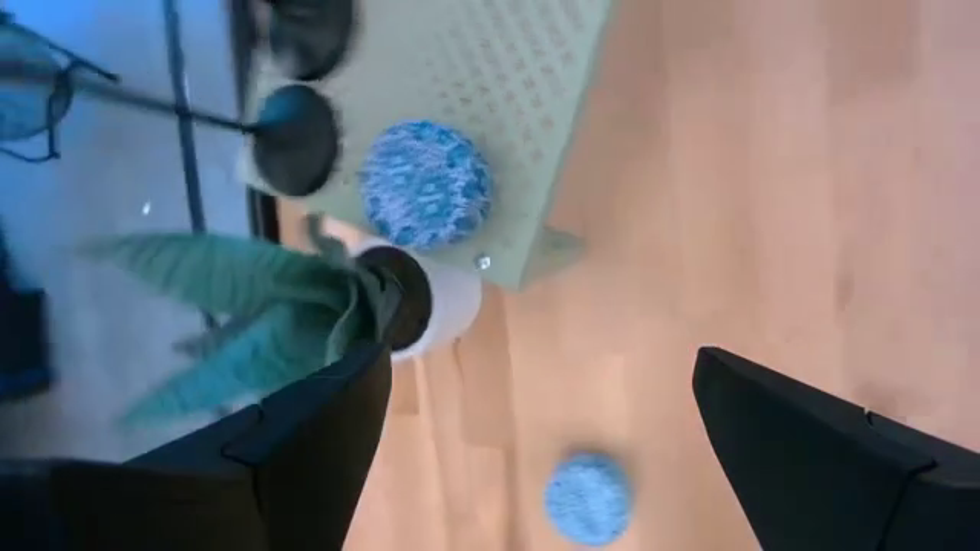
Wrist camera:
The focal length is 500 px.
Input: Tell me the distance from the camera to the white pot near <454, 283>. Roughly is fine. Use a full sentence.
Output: The white pot near <454, 283> lies at roughly 38 centimeters from the camera.
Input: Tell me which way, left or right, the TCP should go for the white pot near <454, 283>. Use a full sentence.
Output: The white pot near <454, 283> is positioned to the gripper's left.
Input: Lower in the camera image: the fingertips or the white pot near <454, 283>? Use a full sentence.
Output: In the camera image, the fingertips appear lower than the white pot near <454, 283>.
